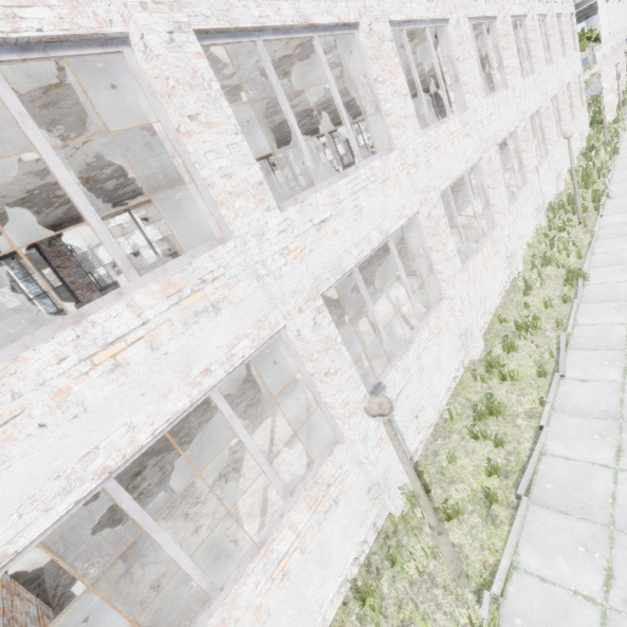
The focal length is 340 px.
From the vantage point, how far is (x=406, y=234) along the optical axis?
57.9ft

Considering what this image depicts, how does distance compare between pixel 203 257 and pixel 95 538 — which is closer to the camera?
pixel 203 257

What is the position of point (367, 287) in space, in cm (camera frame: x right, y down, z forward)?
(211, -101, 1324)

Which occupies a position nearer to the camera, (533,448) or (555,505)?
(555,505)

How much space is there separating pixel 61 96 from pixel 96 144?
7.43 feet

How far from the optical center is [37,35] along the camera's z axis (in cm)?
300

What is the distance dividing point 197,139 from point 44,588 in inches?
338

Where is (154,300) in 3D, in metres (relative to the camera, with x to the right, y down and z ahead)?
(-1.63, -0.12, 3.50)

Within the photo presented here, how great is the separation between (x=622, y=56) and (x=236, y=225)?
4538 centimetres

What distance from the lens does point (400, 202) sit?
6.79m

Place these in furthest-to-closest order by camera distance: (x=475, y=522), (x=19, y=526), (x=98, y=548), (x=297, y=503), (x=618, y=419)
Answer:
(x=98, y=548)
(x=618, y=419)
(x=475, y=522)
(x=297, y=503)
(x=19, y=526)

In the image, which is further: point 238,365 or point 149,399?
point 238,365

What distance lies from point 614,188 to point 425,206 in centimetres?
1268

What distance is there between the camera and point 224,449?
7838 millimetres

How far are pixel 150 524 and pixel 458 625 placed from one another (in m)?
3.90

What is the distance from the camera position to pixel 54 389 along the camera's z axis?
290 centimetres

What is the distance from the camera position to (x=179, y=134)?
153 inches

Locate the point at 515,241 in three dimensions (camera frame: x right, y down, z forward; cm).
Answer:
(665, -235, 1110)

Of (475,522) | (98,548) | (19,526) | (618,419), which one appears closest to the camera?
(19,526)

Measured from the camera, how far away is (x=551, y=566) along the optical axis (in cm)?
434

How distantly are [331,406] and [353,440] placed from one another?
71cm

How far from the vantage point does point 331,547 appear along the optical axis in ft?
16.4

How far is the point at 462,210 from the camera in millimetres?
16834
